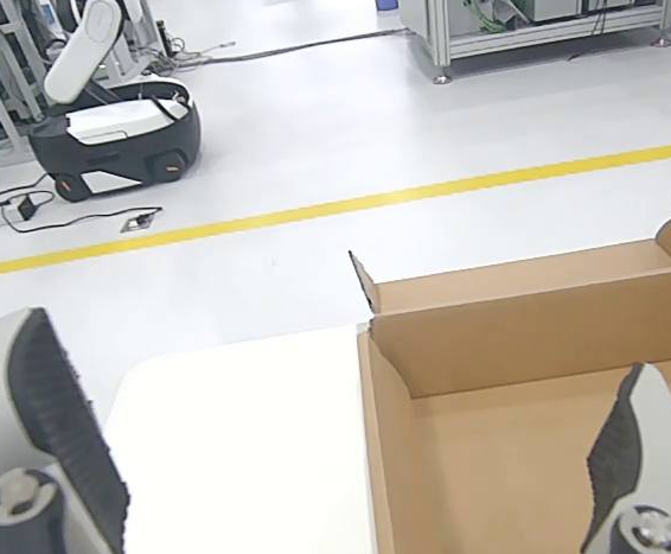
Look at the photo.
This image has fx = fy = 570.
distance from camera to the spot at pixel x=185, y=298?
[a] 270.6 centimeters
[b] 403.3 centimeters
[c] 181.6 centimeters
c
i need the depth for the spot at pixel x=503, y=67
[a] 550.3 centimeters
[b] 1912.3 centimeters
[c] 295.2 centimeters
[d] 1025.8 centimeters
c
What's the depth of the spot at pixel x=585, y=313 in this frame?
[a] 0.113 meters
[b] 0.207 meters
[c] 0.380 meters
c
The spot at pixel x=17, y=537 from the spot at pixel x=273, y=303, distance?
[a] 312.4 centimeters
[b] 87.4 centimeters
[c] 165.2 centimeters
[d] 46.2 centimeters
c
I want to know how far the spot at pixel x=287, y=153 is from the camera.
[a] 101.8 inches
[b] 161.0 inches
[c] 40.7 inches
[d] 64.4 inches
a
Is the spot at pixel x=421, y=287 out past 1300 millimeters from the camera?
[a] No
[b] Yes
a
